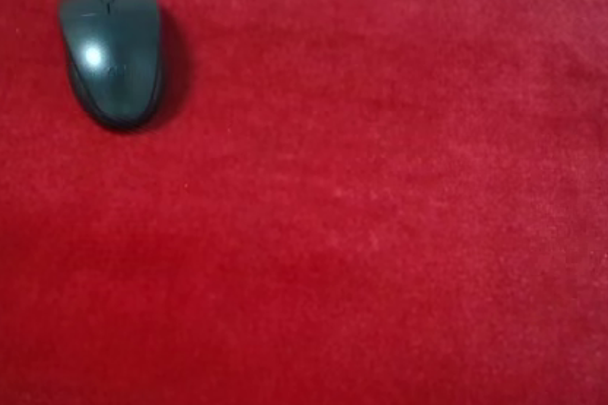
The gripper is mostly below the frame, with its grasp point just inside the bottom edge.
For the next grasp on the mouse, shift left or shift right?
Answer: Left
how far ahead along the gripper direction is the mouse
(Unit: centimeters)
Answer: 38 centimeters
